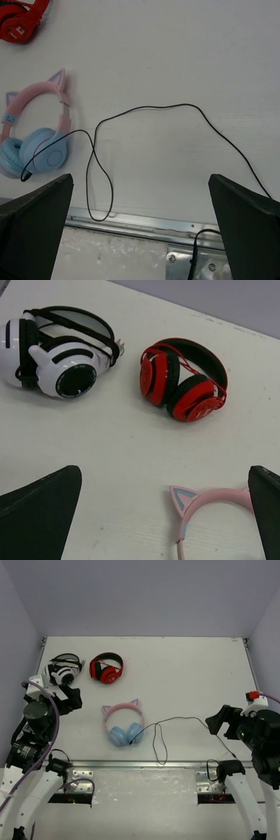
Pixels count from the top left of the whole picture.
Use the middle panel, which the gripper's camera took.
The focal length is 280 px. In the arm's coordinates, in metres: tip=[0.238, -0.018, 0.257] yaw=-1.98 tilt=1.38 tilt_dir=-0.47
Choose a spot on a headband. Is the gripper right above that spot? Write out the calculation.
Headband: at (213, 495)
Spot straight below the gripper: (111, 541)
Offset right in the image ≈ 0.151 m
Offset up in the image ≈ 0.073 m
Image right, in the arm's axes = (cos(yaw), sin(yaw)) = (cos(-1.98), sin(-1.98)) = (-0.398, -0.917)
Image up, in the arm's axes = (-sin(yaw), cos(yaw)) = (0.917, -0.398)
Move = offset right × image right + offset up × image up = 0.151 × (-0.398, -0.917) + 0.073 × (0.917, -0.398) = (0.007, -0.168) m
Goal = tip + move = (0.238, -0.018) + (0.007, -0.168) = (0.245, -0.186) m
Distance to move = √(0.007² + (-0.168)²) = 0.168 m
Lined up (within 0.02 m)? 0.168 ≥ 0.02, so no
